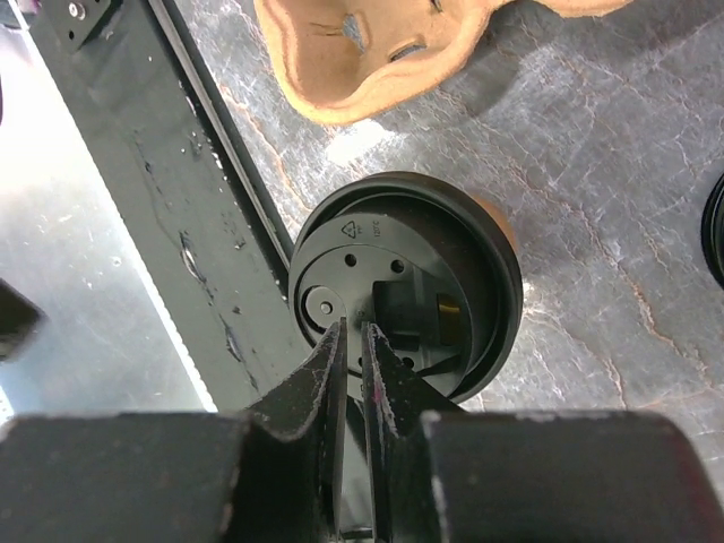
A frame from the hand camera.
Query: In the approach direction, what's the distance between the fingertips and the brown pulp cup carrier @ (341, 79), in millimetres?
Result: 141 millimetres
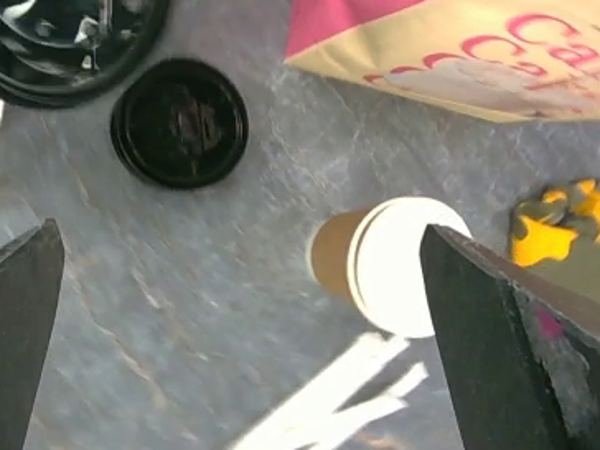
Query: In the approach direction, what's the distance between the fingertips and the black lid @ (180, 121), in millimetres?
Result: 222 millimetres
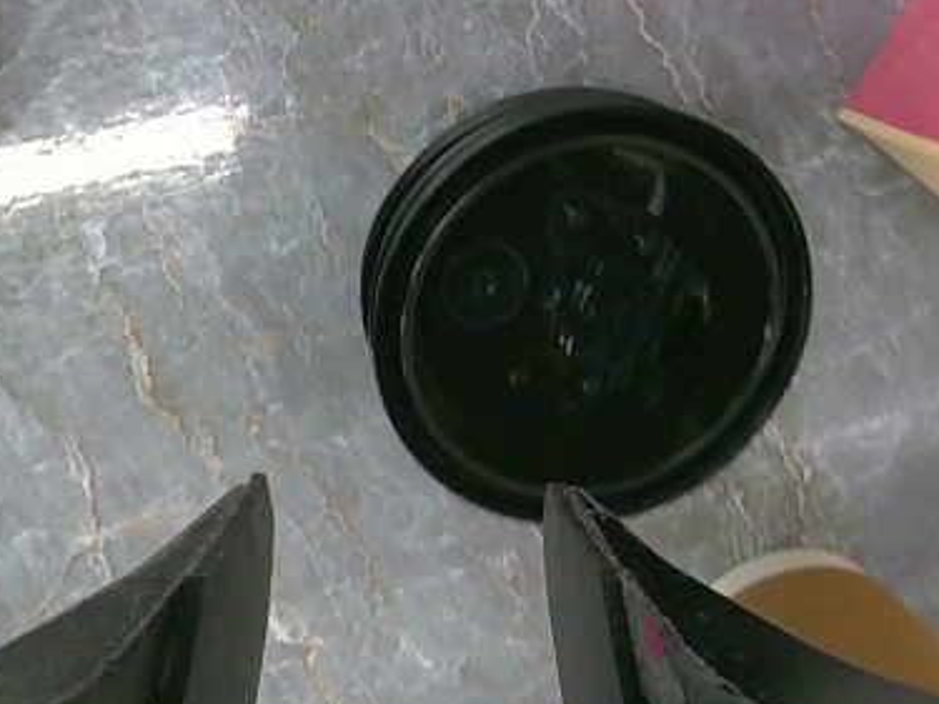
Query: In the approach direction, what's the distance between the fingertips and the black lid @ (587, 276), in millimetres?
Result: 71 millimetres
